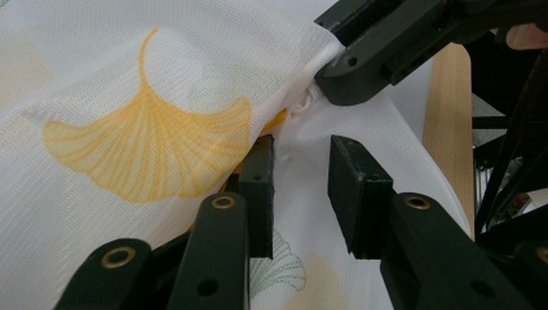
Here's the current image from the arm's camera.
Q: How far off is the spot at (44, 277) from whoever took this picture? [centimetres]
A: Approximately 9.7 cm.
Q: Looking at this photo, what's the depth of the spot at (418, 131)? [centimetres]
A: It's about 21.4 cm away.
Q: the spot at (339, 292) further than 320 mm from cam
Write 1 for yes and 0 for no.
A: 0
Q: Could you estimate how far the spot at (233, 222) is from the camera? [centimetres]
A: The spot at (233, 222) sits about 6.3 cm away.
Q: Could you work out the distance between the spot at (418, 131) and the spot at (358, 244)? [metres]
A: They're about 0.171 m apart.
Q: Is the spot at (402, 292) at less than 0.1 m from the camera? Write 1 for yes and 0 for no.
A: 1
